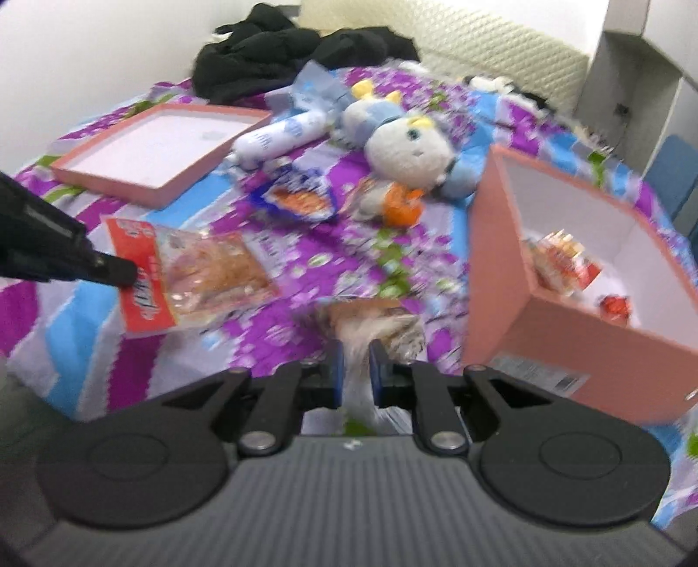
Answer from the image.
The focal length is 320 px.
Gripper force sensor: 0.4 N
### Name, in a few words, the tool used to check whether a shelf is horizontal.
A spirit level

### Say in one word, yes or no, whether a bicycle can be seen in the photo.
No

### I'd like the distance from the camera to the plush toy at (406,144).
Approx. 437 mm.

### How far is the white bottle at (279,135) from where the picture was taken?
Approx. 484 mm.

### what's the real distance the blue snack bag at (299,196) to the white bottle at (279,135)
Approx. 156 mm.

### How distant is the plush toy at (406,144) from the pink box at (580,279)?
Approx. 305 mm.

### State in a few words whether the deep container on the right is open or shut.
It is open

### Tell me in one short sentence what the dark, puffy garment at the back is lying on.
The dark garment is lying on the bed.

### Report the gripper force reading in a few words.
0.4 N

